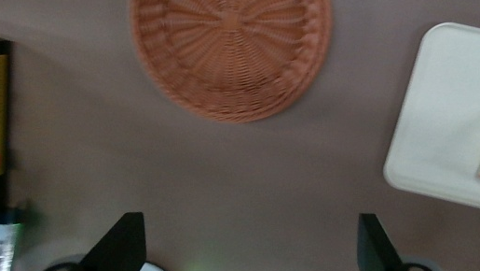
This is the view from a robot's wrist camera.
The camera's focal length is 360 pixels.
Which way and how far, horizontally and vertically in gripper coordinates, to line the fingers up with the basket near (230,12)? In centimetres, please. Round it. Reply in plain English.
The alignment correction needed for the basket near (230,12) in the gripper's own frame is 6 centimetres to the left and 12 centimetres up.
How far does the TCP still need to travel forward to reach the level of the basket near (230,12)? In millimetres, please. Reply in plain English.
Only counting the approach direction, the basket near (230,12) is forward of the fingertip plane by 408 millimetres.
